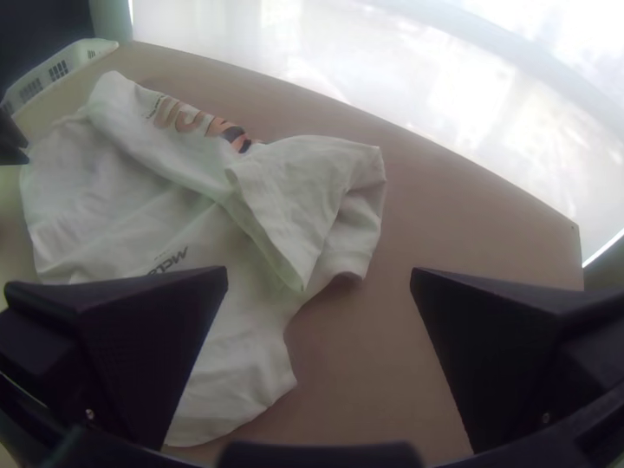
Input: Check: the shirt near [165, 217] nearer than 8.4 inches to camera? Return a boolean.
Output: False
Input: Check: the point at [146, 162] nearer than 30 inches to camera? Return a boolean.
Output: True
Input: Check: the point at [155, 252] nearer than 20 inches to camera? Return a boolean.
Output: True
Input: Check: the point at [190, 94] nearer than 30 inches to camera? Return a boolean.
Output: True
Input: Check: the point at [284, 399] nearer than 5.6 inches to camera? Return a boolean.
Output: False
